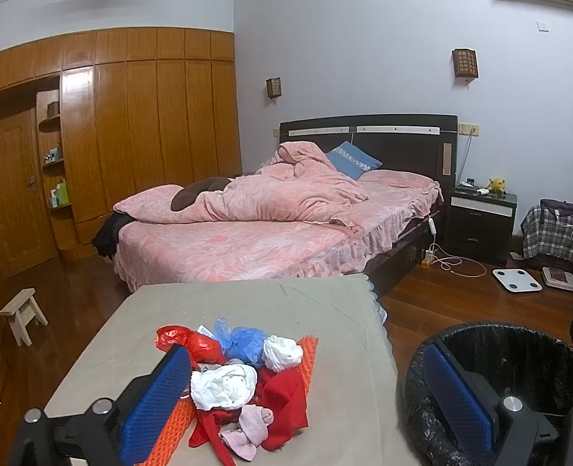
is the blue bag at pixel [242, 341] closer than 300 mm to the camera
No.
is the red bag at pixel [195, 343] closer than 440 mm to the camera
Yes.
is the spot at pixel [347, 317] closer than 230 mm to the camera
No.
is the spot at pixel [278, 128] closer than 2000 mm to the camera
No.
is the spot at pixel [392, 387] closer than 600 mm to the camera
Yes.
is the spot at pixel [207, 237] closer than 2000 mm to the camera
Yes.
